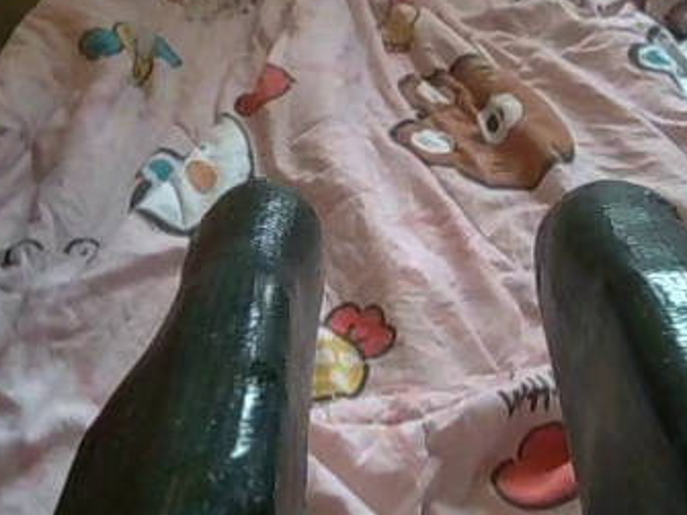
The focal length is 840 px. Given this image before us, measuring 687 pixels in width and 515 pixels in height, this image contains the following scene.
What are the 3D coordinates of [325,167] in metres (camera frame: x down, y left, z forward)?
(-0.074, 0.015, 0.664)

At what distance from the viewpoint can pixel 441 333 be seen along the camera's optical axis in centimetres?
53.8

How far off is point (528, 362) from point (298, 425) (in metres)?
0.47

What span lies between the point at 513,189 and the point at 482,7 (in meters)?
0.34

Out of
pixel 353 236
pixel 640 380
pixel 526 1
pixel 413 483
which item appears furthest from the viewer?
pixel 526 1

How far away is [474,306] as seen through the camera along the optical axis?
568 mm

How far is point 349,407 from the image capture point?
0.44 m

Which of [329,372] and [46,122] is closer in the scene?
[329,372]

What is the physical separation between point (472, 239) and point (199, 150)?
234 millimetres

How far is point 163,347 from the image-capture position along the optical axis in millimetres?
73

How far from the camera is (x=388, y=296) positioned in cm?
56.4

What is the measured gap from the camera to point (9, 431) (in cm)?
45.9

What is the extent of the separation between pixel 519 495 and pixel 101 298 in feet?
0.94

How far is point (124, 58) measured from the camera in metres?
0.77

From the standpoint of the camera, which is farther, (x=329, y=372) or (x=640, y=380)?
(x=329, y=372)

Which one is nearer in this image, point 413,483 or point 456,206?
point 413,483

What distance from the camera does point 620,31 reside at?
88.4cm

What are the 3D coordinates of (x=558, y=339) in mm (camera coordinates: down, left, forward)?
(10, -26, 98)

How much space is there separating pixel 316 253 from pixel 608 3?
95.6cm

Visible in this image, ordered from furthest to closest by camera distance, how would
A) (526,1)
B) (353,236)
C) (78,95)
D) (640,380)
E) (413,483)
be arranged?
(526,1)
(78,95)
(353,236)
(413,483)
(640,380)

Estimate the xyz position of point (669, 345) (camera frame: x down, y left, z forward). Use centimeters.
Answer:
(0.7, -2.7, 6.8)

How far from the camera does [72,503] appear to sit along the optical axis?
0.213 ft

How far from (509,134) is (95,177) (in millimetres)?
361
